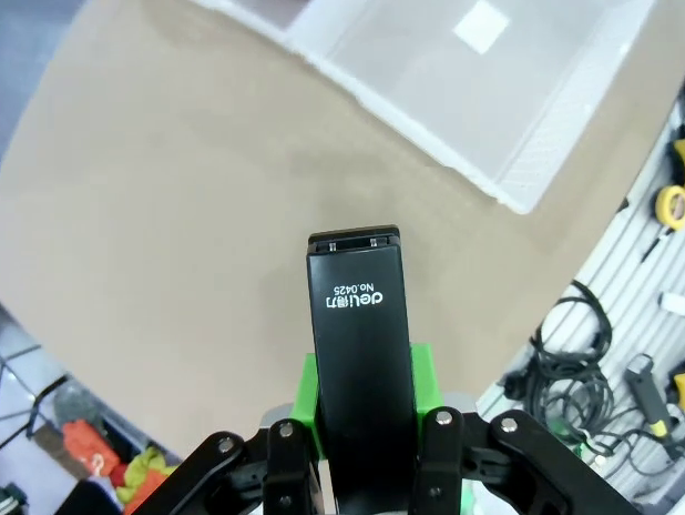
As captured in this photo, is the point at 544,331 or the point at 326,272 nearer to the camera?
the point at 326,272

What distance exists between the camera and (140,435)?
1.32 m

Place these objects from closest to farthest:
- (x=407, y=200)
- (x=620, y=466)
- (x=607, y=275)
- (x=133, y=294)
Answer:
(x=407, y=200) < (x=133, y=294) < (x=607, y=275) < (x=620, y=466)

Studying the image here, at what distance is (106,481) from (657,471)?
5.880 ft

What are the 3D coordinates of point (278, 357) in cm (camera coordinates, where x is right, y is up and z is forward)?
(-6.1, -9.7, 37.6)

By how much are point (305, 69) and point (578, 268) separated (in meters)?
0.32

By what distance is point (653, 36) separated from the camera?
0.999 feet

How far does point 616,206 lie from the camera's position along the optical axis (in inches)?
13.49

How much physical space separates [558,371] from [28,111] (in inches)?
29.70

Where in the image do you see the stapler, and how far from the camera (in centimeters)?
[360, 365], 11.4 centimeters

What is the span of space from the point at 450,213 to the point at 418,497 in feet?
0.98

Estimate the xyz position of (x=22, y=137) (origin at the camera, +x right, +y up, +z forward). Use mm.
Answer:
(-367, 140, 342)

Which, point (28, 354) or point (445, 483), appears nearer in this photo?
point (445, 483)

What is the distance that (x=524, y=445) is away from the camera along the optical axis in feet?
0.29

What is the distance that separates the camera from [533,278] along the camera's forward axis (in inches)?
14.04

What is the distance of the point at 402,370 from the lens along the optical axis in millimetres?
114

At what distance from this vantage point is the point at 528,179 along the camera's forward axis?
0.951ft

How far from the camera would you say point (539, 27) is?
0.31 meters
